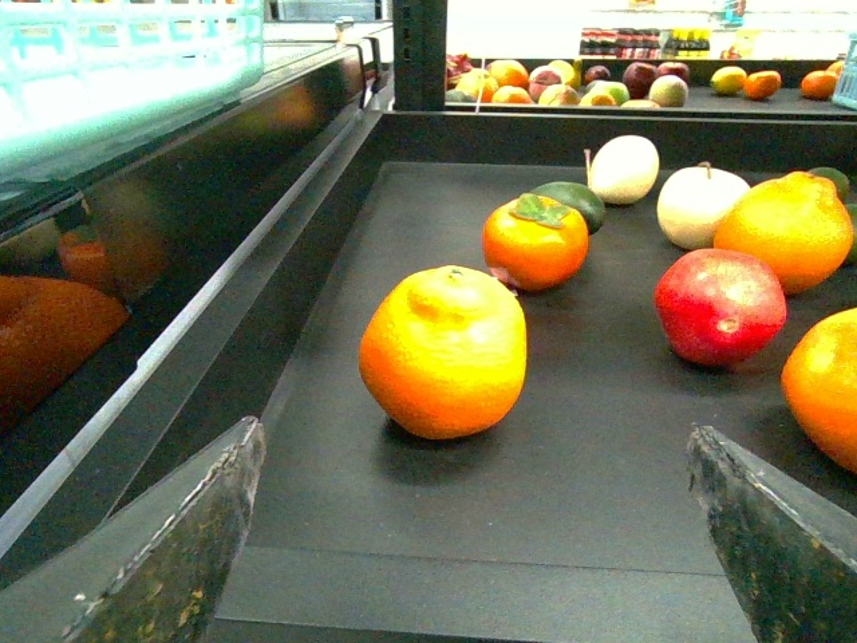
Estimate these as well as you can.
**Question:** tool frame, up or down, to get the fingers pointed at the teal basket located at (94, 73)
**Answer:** Up

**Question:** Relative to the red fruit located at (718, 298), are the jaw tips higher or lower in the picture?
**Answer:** Lower

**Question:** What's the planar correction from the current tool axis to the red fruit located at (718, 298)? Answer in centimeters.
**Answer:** 17.4 cm right, then 8.1 cm down

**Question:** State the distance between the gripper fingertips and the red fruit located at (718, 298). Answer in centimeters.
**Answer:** Roughly 29.2 cm

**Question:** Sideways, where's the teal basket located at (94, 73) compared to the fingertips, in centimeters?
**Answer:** 16.3 cm left

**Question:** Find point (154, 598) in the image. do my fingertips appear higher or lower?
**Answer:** Higher

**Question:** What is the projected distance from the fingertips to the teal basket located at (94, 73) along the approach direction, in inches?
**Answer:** Roughly 7.6 in

